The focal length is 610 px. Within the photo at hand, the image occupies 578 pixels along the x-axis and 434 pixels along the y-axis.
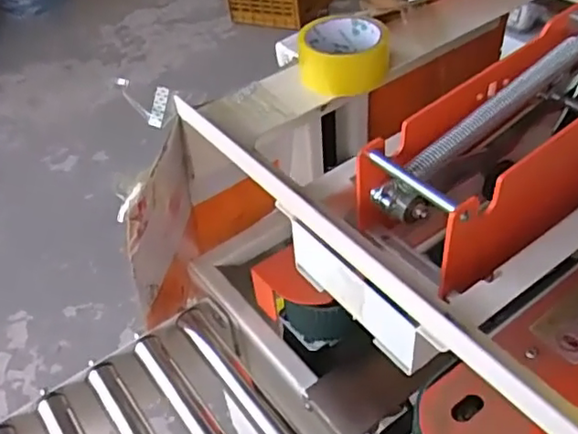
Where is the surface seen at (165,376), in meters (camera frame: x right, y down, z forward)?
(-0.132, 0.171, 0.652)

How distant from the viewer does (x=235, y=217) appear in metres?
0.844

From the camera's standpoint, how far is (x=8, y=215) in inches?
77.71

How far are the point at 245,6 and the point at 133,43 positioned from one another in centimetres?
50.5

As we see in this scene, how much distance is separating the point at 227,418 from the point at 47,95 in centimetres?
189.6

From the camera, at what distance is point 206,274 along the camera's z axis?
740 mm

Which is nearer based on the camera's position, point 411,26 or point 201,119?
point 201,119

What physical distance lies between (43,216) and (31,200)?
6.3 cm

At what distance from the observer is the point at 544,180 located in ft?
1.553

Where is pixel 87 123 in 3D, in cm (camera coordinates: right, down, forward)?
(-70.9, -32.8, 214.9)

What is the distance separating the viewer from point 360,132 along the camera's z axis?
33.80 inches

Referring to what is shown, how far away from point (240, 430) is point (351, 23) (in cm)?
44.4

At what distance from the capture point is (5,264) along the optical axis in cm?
197.6

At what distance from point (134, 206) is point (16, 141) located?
167.6cm

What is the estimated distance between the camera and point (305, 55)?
0.640 metres

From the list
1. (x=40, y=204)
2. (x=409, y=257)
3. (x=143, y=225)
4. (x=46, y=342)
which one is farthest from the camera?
(x=40, y=204)

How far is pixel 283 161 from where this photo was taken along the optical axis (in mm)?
861

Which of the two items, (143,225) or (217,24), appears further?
(217,24)

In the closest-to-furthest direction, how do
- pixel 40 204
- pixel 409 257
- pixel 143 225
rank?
pixel 409 257 → pixel 143 225 → pixel 40 204

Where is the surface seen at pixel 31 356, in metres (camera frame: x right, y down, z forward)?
(-0.592, 0.322, 1.405)

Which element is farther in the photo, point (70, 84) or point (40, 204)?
point (70, 84)

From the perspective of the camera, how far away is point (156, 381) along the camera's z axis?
0.647 metres

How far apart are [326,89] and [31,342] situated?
1107mm
